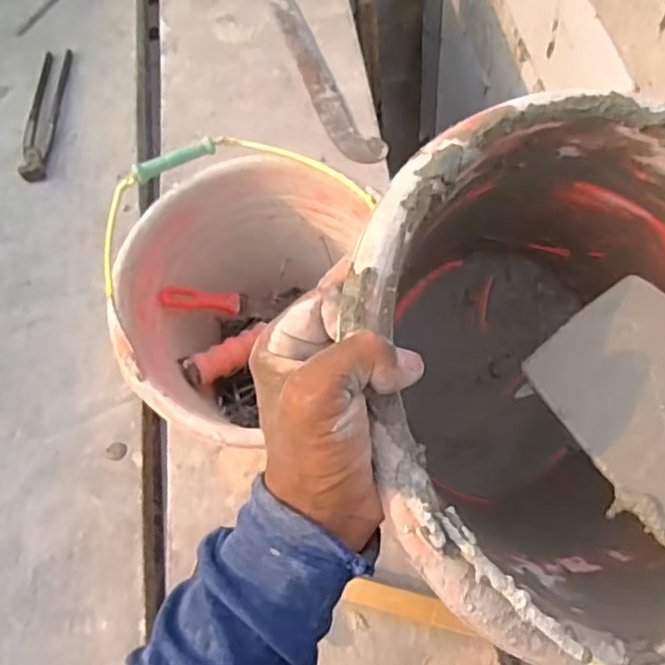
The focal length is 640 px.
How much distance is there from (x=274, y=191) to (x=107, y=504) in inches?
14.48

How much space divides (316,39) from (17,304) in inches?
22.50

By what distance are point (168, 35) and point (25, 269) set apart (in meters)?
0.446

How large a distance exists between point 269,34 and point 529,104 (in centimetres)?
79.0

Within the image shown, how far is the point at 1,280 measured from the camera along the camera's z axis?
2.791 ft

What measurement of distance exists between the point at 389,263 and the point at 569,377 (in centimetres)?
12.6

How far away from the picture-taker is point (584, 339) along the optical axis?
13.63 inches

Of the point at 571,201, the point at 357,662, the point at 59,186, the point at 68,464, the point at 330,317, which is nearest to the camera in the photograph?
the point at 330,317

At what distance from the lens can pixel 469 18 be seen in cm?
136.9

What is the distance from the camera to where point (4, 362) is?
2.590 feet

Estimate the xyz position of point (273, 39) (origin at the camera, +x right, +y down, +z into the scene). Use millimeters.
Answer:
(-91, -456, 987)

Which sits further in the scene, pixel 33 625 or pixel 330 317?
pixel 33 625

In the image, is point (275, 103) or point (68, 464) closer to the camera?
point (68, 464)

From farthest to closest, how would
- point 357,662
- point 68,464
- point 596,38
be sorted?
point 596,38 > point 68,464 > point 357,662

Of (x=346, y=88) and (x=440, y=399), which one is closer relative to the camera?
(x=440, y=399)

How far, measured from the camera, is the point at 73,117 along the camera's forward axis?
3.131 ft

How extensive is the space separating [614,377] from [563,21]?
0.759 meters

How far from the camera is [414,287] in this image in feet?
1.606

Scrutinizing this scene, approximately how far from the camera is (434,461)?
48.0 cm

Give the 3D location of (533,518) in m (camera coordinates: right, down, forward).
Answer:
(0.157, 0.145, 0.496)

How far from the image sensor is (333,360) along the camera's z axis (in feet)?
0.865

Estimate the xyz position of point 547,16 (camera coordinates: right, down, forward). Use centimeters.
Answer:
(32.8, -48.3, 94.3)

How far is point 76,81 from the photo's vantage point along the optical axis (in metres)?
0.987
